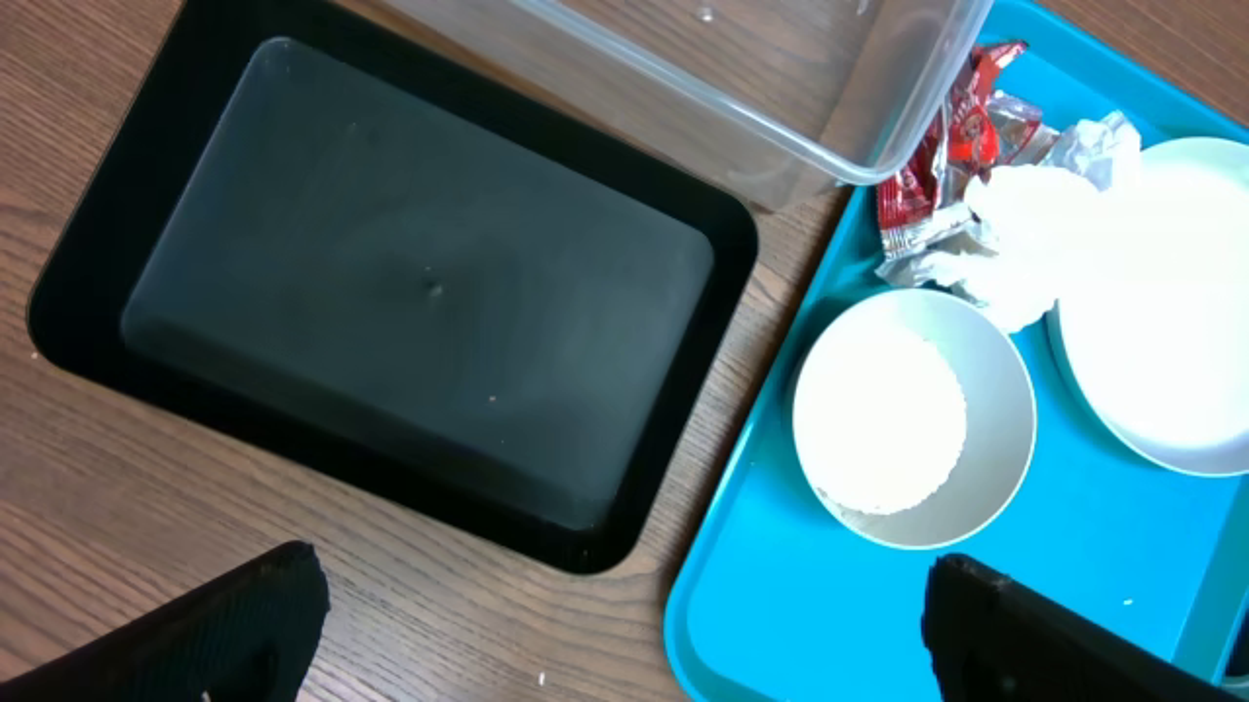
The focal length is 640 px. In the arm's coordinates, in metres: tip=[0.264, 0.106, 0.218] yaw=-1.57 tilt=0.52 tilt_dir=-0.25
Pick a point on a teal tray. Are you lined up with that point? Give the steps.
Teal tray: at (1117, 535)
Going straight down, the gripper lands at: (561, 441)
Gap right in the image: about 0.312 m
Gap up in the image: about -0.054 m
Image right, in the arm's axes = (cos(yaw), sin(yaw)) = (cos(-1.57), sin(-1.57)) = (0.001, -1.000)
Image up, in the arm's axes = (-sin(yaw), cos(yaw)) = (1.000, 0.001)
Move = gap right * image right + gap up * image up = 0.312 * (0.001, -1.000) + (-0.054) * (1.000, 0.001) = (-0.054, -0.312) m
Goal = tip + move = (0.264, 0.106) + (-0.054, -0.312) = (0.210, -0.206) m
Length of the move = sqrt((-0.054)^2 + (-0.312)^2) = 0.317 m
Lined up (within 0.02 m)? 0.317 >= 0.02, so no
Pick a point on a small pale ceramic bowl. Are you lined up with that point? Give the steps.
Small pale ceramic bowl: at (929, 312)
Going straight down, the gripper lands at: (561, 441)
Gap right in the image: about 0.177 m
Gap up in the image: about 0.066 m
Image right, in the arm's axes = (cos(yaw), sin(yaw)) = (cos(-1.57), sin(-1.57)) = (0.001, -1.000)
Image up, in the arm's axes = (-sin(yaw), cos(yaw)) = (1.000, 0.001)
Move = gap right * image right + gap up * image up = 0.177 * (0.001, -1.000) + 0.066 * (1.000, 0.001) = (0.066, -0.177) m
Goal = tip + move = (0.264, 0.106) + (0.066, -0.177) = (0.330, -0.071) m
Length of the move = sqrt(0.066^2 + (-0.177)^2) = 0.189 m
Lined up (within 0.02 m)? 0.189 >= 0.02, so no
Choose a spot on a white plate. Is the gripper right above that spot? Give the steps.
White plate: at (1152, 322)
Going straight down, the gripper lands at: (561, 441)
Gap right in the image: about 0.336 m
Gap up in the image: about 0.067 m
Image right, in the arm's axes = (cos(yaw), sin(yaw)) = (cos(-1.57), sin(-1.57)) = (0.001, -1.000)
Image up, in the arm's axes = (-sin(yaw), cos(yaw)) = (1.000, 0.001)
Move = gap right * image right + gap up * image up = 0.336 * (0.001, -1.000) + 0.067 * (1.000, 0.001) = (0.067, -0.336) m
Goal = tip + move = (0.264, 0.106) + (0.067, -0.336) = (0.331, -0.230) m
Length of the move = sqrt(0.067^2 + (-0.336)^2) = 0.343 m
Lined up (within 0.02 m)? 0.343 >= 0.02, so no
